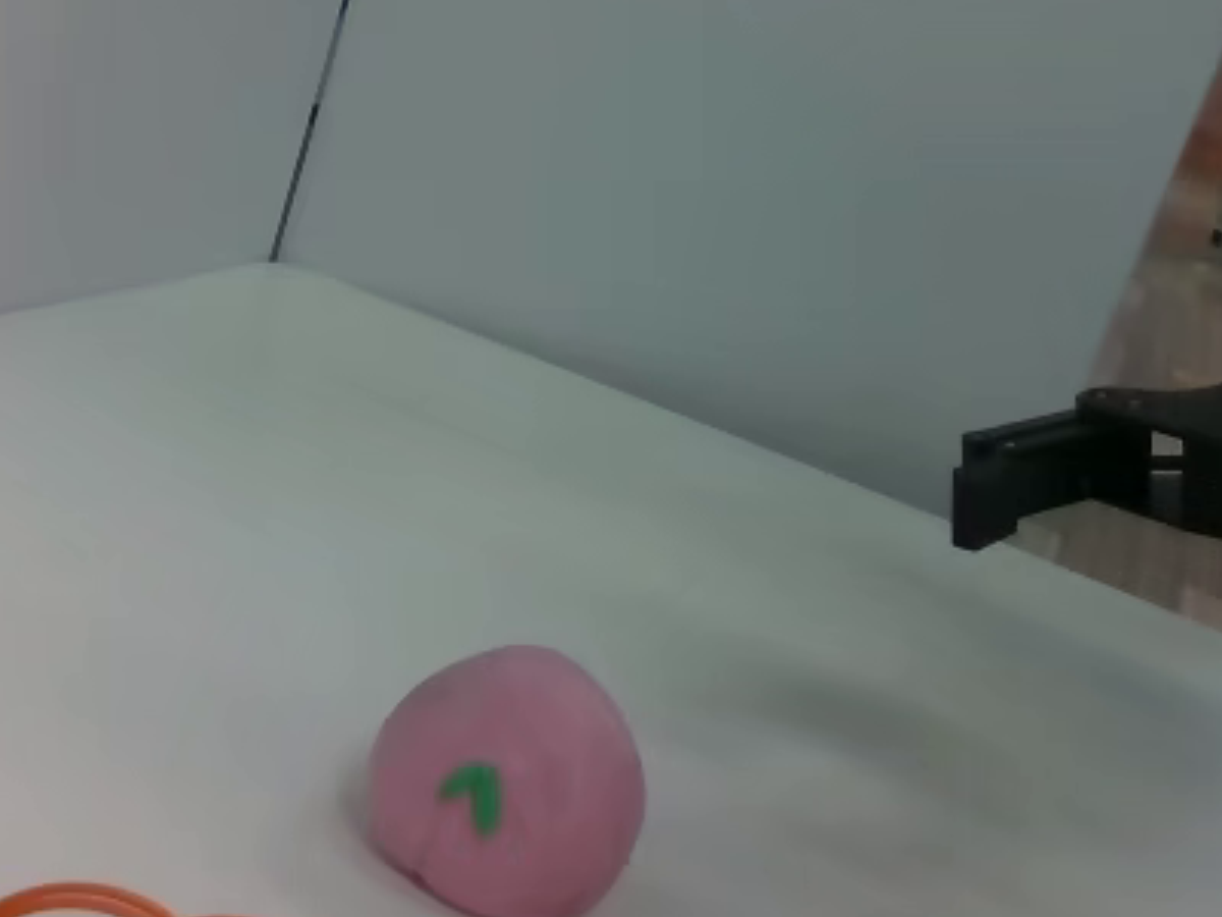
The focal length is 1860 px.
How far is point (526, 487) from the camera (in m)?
0.706
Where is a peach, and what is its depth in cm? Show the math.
Position in the image: (508, 784)
Edge pixels: (394, 703), (628, 864)
Size in the image = sqrt((628 - 394)^2 + (864 - 703)^2) = 284 px
True size ≈ 6.5 cm
Depth = focal length * true size / size in the image = 1860 * 6.5 / 284 = 42.6 cm
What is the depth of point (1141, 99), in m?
0.824
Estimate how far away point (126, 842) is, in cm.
40.7
